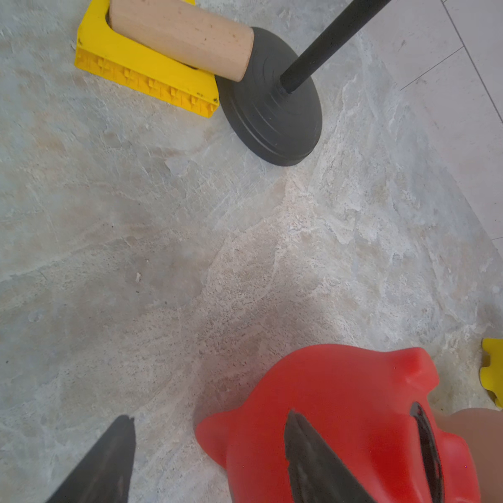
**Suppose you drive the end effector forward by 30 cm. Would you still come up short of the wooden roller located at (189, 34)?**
No

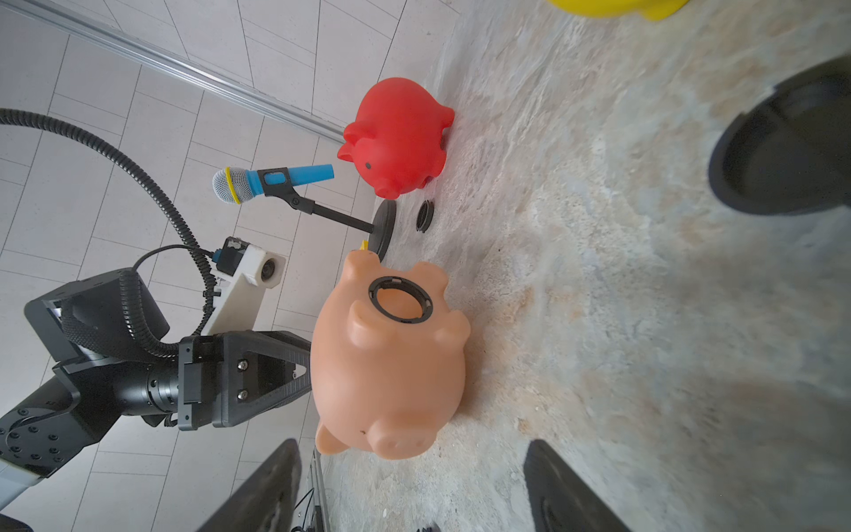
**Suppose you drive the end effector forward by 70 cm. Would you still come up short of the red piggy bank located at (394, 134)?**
No

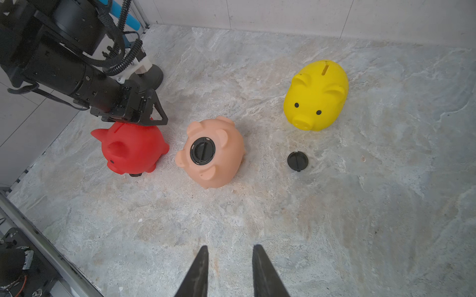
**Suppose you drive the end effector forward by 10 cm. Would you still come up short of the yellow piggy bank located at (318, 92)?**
Yes

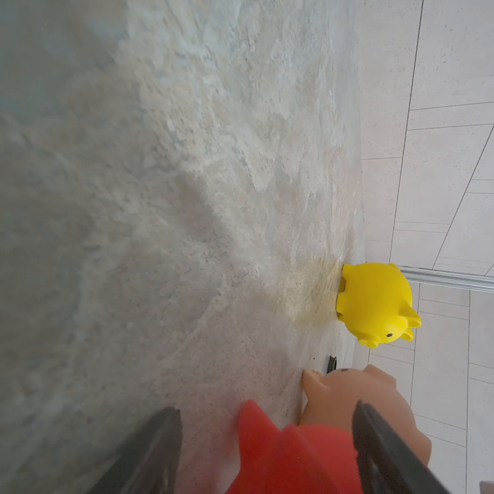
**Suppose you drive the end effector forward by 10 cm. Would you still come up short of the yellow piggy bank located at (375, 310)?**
Yes

